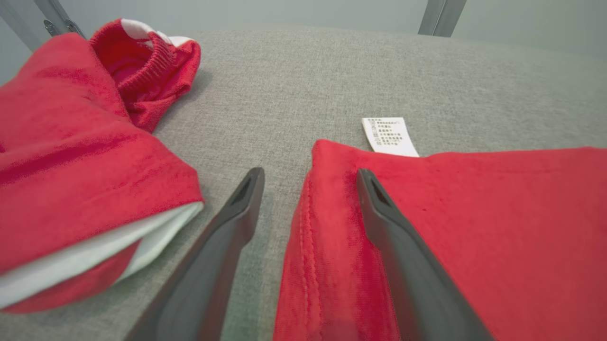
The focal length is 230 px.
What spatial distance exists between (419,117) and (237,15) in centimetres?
57.9

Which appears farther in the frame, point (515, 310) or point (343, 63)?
point (343, 63)

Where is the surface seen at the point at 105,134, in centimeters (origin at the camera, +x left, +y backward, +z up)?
(8.0, -9.1, 1.1)

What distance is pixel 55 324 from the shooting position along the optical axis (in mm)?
85

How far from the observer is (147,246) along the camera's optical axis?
9.1cm

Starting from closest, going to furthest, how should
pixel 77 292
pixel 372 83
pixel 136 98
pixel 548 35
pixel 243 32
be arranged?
pixel 77 292, pixel 136 98, pixel 372 83, pixel 243 32, pixel 548 35

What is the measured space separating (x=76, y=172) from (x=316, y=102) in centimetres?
13.0

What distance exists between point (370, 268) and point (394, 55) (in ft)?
0.595

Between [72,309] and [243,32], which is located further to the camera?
[243,32]

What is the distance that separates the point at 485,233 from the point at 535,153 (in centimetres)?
6.6

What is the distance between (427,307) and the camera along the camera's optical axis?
5.4 cm

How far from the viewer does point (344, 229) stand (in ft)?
0.320

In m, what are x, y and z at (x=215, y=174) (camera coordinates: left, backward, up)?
(0.048, -0.126, -0.007)

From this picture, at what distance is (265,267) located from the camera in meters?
0.096

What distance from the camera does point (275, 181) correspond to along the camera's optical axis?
122 millimetres

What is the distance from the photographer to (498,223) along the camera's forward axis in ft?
0.329

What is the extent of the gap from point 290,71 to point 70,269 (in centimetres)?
17.2

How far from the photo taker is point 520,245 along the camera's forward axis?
94 millimetres

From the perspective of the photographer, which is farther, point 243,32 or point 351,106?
point 243,32

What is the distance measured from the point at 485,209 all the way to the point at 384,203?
0.191 ft

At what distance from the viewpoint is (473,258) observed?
0.302 feet

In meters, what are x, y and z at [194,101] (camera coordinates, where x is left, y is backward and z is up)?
(0.080, -0.167, 0.044)

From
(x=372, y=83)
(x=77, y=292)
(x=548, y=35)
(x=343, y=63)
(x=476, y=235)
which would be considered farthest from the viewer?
(x=548, y=35)
